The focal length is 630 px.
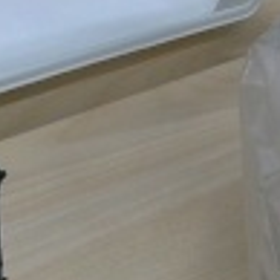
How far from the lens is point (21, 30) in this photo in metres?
0.322

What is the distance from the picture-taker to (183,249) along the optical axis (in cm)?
24.2

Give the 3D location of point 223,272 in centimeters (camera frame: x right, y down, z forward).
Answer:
(3.1, 5.0, 23.7)

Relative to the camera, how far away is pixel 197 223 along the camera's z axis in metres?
0.252

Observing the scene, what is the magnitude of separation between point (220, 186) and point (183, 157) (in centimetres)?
2.1

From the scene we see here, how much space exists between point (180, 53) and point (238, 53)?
33 millimetres

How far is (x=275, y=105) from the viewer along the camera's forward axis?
192 millimetres

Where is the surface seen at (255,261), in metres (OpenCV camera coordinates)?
(0.038, 0.040, 0.206)

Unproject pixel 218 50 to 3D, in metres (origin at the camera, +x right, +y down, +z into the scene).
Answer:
(0.042, -0.048, 0.341)

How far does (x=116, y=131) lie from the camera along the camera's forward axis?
0.283 meters

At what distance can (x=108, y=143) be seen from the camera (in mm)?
276

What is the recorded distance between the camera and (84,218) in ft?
0.800

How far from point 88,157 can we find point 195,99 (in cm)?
6.9

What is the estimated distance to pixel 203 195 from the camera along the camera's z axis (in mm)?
264

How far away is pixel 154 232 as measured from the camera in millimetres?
245
